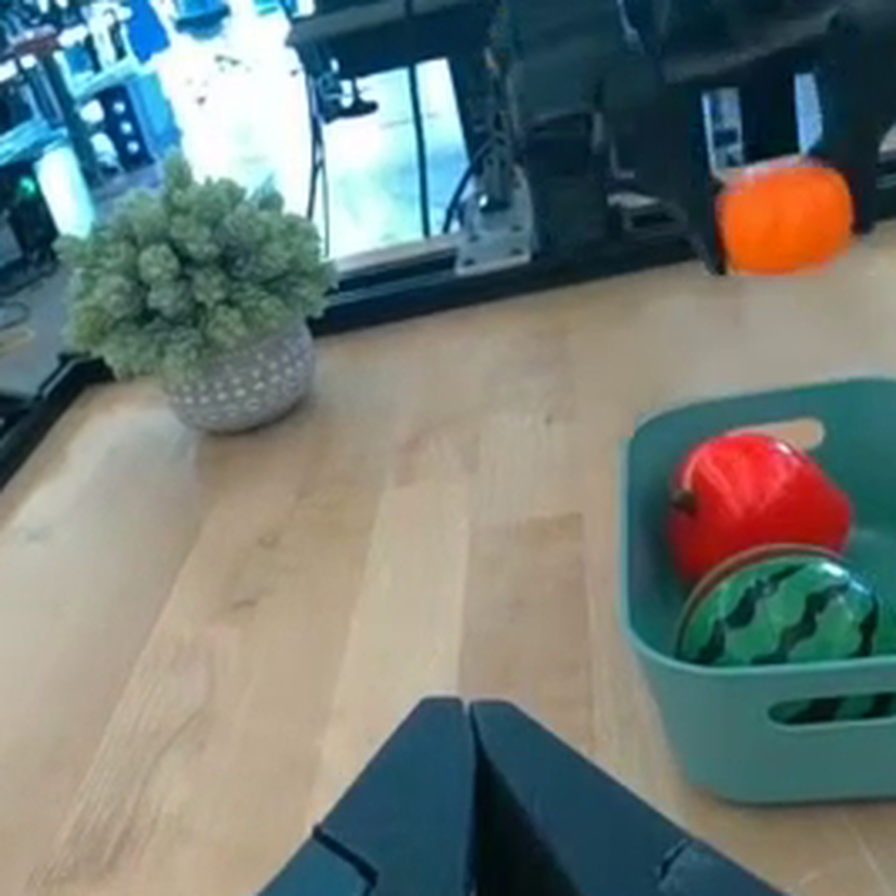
- In which direction, right or left, would the orange ball located at (786, 216) travel across the frame if it were brought toward the middle?
= left
- Moving the dark green striped ball located at (786, 612) which way, left or right, would make it less off-centre in the picture?
= left
- If the orange ball located at (786, 216) were pushed directly away from the centre of the photo, which way would it move in the image, right or left?
= right
- Tapping the dark green striped ball located at (786, 612) on its right edge sends it which way, away from the centre or toward the centre of the image?
= toward the centre
